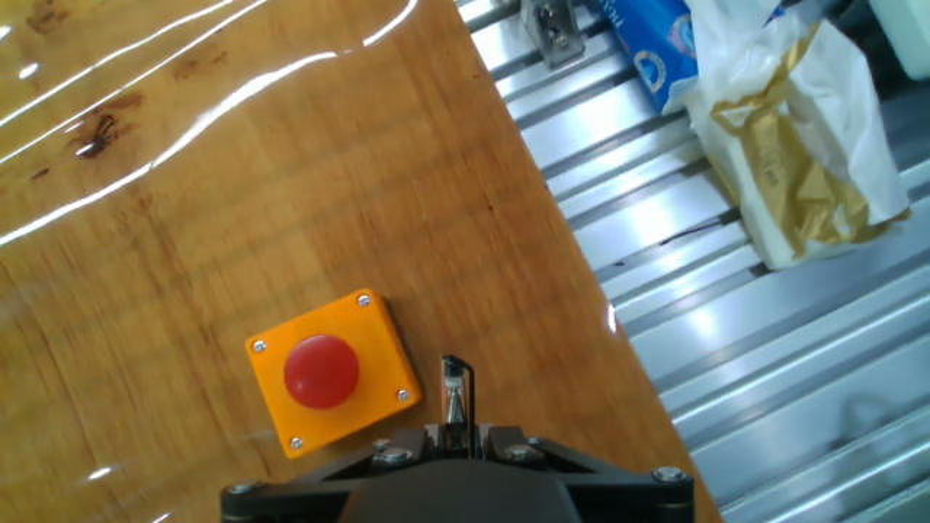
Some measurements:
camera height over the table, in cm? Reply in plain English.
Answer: The camera is at 43.5cm.
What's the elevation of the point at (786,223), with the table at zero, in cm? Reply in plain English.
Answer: It's 2.7cm up.
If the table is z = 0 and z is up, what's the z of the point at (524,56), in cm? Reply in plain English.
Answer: It's 0.0cm up.
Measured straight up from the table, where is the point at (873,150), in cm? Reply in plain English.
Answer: It's 6.5cm up.
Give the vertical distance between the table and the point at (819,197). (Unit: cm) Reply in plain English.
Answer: Its height is 4.7cm.
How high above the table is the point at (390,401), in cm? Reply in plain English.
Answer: Its height is 6.6cm.
